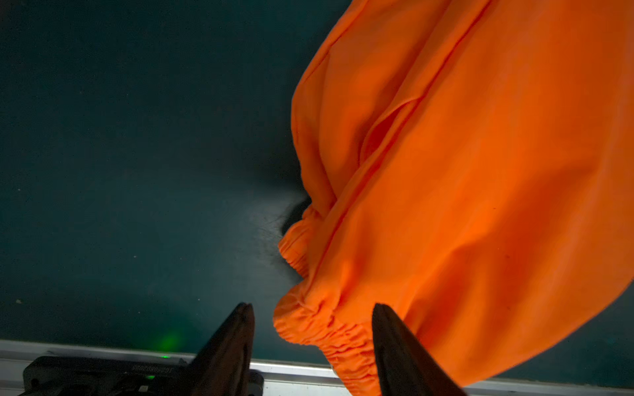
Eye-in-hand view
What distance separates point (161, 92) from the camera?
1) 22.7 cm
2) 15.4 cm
2
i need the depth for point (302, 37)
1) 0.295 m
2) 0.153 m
2
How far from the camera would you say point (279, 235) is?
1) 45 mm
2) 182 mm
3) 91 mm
2
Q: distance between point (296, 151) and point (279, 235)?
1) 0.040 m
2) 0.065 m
2
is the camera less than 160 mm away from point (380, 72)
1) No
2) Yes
2
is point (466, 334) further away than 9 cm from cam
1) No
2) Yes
2
